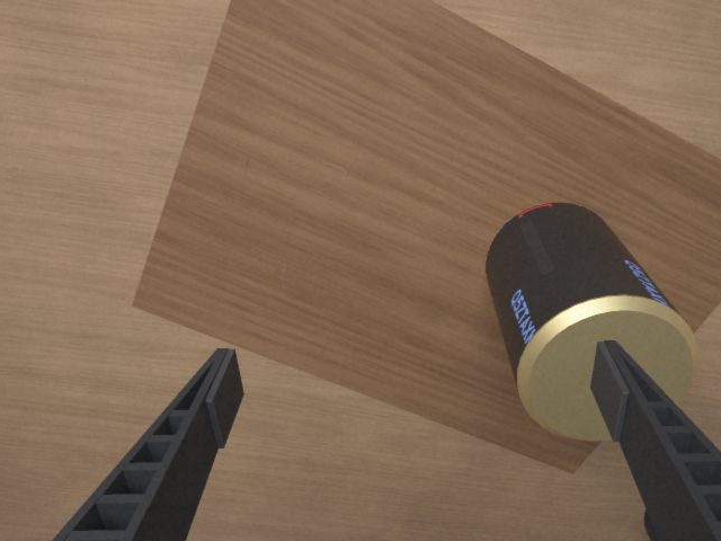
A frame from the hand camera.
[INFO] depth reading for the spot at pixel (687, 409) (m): 0.372
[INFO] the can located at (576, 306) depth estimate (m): 0.220
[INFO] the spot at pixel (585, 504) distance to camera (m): 0.417
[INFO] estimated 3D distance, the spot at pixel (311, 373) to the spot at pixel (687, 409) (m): 0.249
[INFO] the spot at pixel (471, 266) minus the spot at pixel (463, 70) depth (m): 0.049
